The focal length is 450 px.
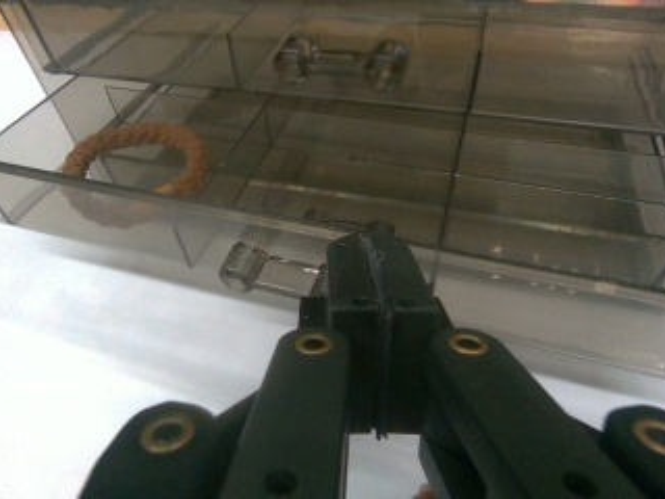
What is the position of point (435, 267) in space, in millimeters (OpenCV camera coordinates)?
(22, 4, 96)

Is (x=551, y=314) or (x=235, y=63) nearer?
(x=551, y=314)

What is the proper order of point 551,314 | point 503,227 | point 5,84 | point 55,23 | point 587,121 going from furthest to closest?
1. point 5,84
2. point 503,227
3. point 55,23
4. point 587,121
5. point 551,314

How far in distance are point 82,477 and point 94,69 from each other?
0.436 feet

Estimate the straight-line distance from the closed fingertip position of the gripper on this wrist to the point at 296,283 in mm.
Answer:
16

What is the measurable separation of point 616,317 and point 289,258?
7.3 centimetres

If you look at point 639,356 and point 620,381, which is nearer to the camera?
point 639,356

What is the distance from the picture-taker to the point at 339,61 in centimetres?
12.6

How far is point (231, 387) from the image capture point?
153mm

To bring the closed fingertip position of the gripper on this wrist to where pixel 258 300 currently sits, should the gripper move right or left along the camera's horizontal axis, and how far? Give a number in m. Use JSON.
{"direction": "left", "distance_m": 0.034}

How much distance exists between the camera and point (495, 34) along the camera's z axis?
4.42 inches

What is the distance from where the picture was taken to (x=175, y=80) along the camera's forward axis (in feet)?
0.479

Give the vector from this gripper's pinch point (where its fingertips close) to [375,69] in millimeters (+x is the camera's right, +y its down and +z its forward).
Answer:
(6, -56, 13)

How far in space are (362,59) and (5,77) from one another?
1.026 feet

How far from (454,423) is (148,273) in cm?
15.7

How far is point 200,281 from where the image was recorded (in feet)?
0.599

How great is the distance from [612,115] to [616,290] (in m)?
0.058

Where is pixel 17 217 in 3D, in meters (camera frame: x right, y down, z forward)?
(-0.106, -0.011, 0.148)

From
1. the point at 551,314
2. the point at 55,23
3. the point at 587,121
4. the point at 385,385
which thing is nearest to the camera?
the point at 385,385

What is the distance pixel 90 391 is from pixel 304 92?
0.124 m

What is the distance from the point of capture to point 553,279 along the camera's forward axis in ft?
0.295

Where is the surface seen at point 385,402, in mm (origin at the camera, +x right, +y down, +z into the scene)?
(9, 26, 76)

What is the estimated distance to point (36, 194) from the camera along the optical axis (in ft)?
0.434

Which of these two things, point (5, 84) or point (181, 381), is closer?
point (181, 381)

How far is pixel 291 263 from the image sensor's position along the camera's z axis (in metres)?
0.115

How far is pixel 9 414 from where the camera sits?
150 millimetres

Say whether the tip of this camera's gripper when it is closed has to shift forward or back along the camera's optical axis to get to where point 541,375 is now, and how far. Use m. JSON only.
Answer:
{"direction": "forward", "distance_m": 0.035}
